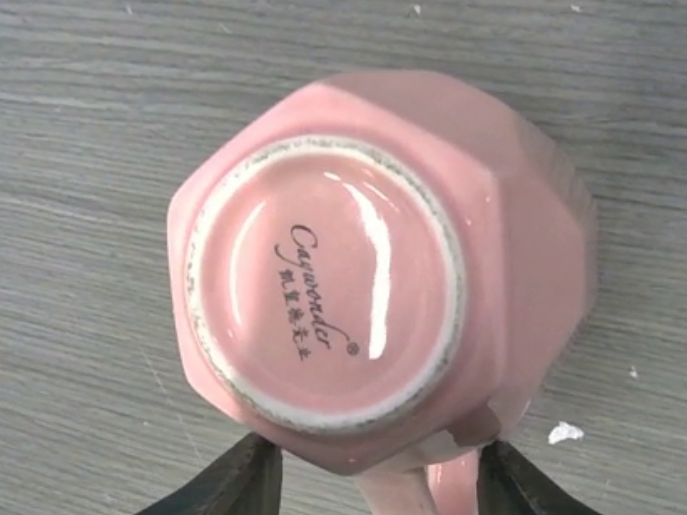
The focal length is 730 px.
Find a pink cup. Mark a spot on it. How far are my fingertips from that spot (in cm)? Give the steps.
Where the fingertips would meet: pixel (375, 456), depth ≈ 14.9 cm
Pink cup: pixel (381, 224), depth ≈ 10.8 cm
Ahead = object depth - fingertip depth = 10.8 - 14.9 = -4.1 cm
Right of the fingertips ≈ 0.2 cm
Down from the fingertips ≈ -3.9 cm
Total distance = sqrt(ahead^2 + right^2 + down^2) = sqrt((-4.1)^2 + 0.2^2 + (-3.9)^2) = 5.7 cm
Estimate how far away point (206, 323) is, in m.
0.118
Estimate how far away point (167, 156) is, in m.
0.237
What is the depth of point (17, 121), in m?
0.250
